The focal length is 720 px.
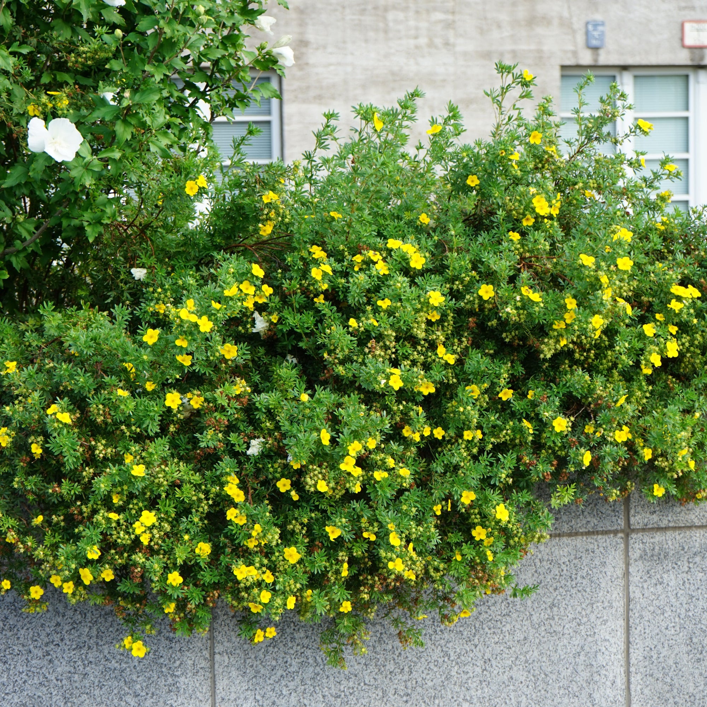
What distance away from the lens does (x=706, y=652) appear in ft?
8.74

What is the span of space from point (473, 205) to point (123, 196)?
45.5 inches

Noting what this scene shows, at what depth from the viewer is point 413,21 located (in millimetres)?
6820

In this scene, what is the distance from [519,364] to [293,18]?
550cm

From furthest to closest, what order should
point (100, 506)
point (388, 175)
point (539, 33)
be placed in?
1. point (539, 33)
2. point (388, 175)
3. point (100, 506)

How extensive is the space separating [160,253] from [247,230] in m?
0.30

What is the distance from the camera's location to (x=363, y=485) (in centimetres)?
215

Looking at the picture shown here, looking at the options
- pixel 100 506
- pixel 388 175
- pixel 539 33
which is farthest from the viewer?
pixel 539 33

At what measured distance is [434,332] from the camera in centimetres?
219

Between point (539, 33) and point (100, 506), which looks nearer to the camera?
point (100, 506)

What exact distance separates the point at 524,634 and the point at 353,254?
4.72ft

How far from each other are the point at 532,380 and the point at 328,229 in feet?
2.64

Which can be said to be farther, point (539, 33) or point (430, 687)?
point (539, 33)

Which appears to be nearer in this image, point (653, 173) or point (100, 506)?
point (100, 506)

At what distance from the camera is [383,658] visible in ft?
7.91

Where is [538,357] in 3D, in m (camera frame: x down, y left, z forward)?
(0.01, -0.61, 2.37)

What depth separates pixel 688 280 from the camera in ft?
8.43

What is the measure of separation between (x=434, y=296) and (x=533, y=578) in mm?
1094

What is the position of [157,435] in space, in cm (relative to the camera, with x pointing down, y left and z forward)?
(24, 57, 210)

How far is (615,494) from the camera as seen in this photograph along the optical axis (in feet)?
7.65

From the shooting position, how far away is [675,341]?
2.34 meters

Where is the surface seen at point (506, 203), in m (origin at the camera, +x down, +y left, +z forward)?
(-0.48, -0.49, 2.33)

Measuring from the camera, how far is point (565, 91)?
7289 millimetres
